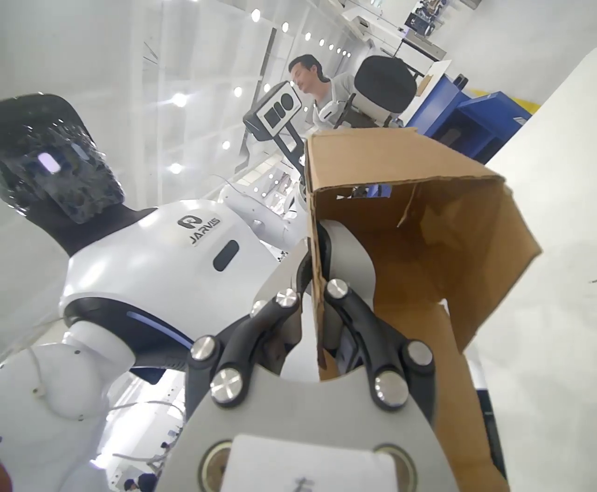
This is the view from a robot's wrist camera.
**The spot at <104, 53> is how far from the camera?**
about 260.0 cm

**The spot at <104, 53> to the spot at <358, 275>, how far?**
about 440.3 cm

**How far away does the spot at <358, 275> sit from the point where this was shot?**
about 10.1 cm

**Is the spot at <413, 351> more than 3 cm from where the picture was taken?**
yep

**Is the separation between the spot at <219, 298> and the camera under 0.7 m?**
yep

